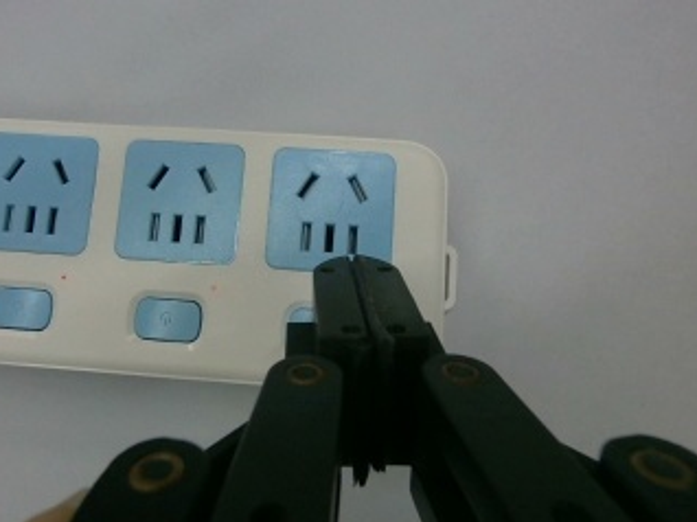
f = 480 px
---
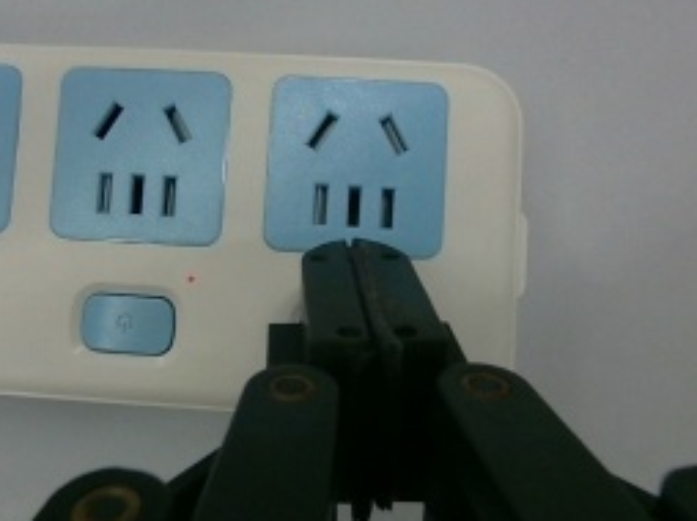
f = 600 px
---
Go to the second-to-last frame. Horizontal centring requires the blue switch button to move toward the right.
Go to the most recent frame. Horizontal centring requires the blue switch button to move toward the right.
